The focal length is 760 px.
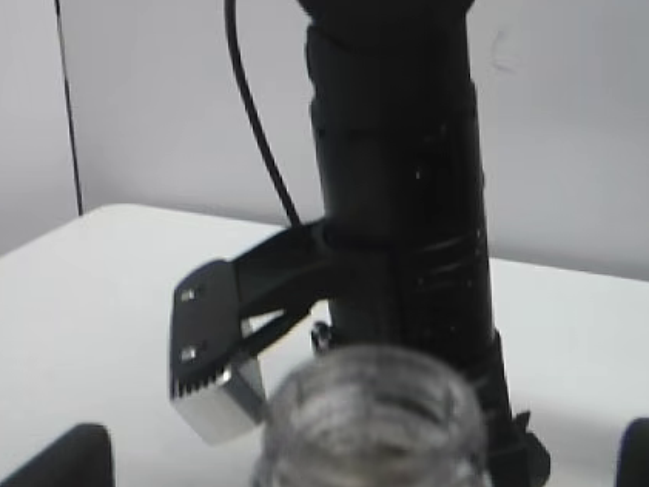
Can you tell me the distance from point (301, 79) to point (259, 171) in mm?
100

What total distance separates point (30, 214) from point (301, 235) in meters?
0.571

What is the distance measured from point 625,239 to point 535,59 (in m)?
0.167

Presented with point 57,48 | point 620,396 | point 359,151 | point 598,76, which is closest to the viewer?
point 359,151

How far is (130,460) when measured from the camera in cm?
41.0

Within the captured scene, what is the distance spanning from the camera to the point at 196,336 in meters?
0.241

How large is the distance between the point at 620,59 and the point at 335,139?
16.36 inches

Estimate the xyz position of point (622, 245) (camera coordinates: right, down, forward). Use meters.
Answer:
(0.249, 0.002, 0.629)

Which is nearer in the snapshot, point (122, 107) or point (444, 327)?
point (444, 327)

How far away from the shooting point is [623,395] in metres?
0.469

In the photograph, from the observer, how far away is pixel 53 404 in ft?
1.499

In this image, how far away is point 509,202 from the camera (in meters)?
0.650

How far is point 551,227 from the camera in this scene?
0.644m

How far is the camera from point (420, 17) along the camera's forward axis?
0.217m

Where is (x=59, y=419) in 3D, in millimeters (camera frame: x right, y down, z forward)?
(-152, 101, 443)

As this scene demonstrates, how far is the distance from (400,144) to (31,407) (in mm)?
319

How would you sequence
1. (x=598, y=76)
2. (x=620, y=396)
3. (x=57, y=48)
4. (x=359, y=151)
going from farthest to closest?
1. (x=57, y=48)
2. (x=598, y=76)
3. (x=620, y=396)
4. (x=359, y=151)

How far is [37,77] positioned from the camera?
0.741 meters

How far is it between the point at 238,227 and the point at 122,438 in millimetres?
326

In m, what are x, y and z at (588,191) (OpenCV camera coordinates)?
(0.218, -0.043, 0.623)

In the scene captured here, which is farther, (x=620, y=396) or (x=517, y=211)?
(x=517, y=211)

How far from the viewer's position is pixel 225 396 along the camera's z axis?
0.728ft

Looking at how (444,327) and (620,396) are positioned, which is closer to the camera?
(444,327)
